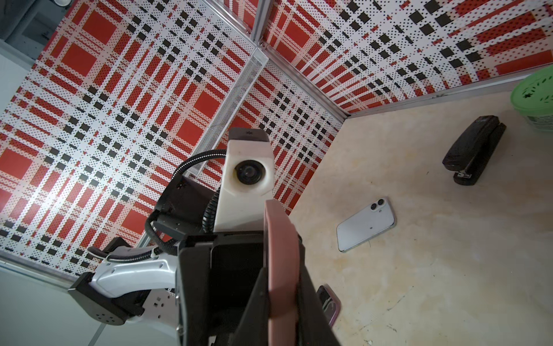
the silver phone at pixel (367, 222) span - 0.145 metres.
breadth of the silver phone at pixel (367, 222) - 0.067 metres.
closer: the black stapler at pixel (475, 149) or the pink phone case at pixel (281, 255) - The pink phone case.
